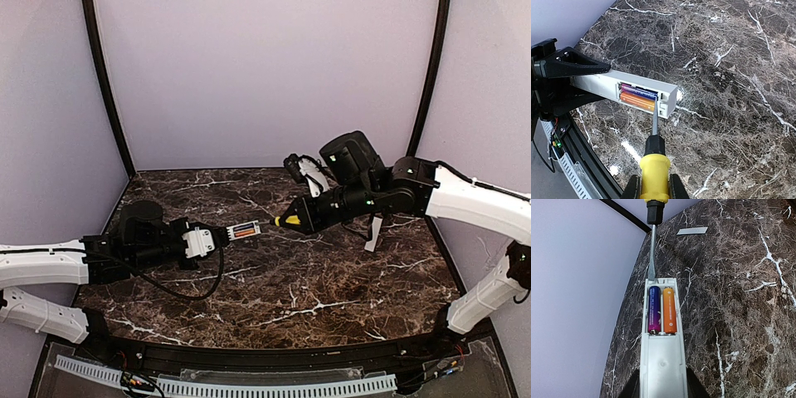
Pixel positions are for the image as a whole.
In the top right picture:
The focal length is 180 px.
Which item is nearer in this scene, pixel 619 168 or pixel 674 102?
pixel 674 102

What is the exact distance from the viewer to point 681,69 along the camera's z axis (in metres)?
0.40

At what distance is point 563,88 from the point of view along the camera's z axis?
0.677ft

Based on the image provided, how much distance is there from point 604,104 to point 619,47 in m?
0.17

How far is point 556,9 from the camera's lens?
0.47 metres

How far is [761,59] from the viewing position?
0.34m

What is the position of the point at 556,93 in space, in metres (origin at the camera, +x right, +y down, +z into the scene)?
(-0.137, -0.007, 0.195)

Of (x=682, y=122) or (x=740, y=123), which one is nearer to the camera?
(x=740, y=123)

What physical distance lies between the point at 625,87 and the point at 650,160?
0.10m

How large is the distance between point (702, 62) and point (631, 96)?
0.814ft

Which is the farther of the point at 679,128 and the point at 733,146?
the point at 679,128

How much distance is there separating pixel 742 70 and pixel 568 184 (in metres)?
0.53

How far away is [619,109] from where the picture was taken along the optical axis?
41.8 centimetres

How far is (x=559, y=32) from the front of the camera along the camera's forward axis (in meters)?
0.53

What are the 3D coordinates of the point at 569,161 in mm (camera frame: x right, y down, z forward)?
(-260, 176, 421)

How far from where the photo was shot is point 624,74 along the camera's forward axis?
0.621 feet

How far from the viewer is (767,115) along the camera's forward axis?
30.1cm
